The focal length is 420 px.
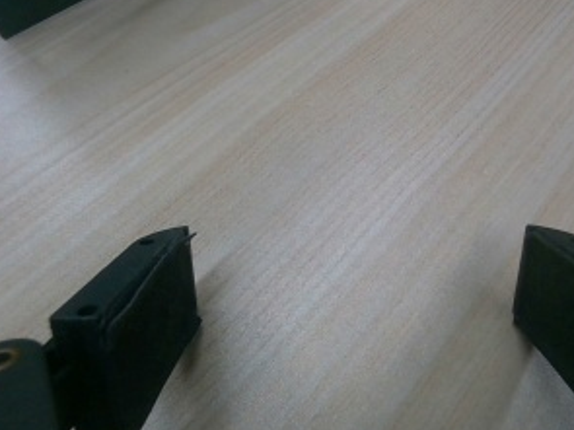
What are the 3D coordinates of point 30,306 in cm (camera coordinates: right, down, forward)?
(-6.4, 2.3, 11.0)

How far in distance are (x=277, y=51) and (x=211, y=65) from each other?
0.024 m

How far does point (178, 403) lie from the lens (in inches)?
3.79

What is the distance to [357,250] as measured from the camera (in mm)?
112

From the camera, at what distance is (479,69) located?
14.3 centimetres

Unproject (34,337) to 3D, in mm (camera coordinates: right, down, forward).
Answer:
(-60, 30, 106)

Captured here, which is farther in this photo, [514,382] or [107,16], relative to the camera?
[107,16]

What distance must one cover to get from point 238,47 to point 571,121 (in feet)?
0.381

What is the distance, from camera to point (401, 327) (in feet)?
0.331

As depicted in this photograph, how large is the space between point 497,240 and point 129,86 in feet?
0.415

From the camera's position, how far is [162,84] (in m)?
0.147

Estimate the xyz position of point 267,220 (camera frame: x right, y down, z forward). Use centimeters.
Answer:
(-0.5, 0.2, 11.8)

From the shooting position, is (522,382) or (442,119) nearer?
(522,382)

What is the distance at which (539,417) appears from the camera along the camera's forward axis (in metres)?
0.089

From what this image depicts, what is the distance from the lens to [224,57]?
0.500 ft

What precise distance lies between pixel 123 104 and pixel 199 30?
0.042 m

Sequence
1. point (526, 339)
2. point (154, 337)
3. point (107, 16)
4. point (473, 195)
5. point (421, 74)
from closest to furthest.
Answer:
point (154, 337) < point (526, 339) < point (473, 195) < point (421, 74) < point (107, 16)

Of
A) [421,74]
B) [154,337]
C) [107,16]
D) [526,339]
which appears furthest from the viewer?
[107,16]

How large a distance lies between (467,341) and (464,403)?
0.047ft

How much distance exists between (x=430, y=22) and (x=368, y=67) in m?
0.035

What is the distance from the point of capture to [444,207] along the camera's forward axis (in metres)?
0.117

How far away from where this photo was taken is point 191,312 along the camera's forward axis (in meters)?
0.099

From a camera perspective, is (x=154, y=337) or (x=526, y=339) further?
(x=526, y=339)
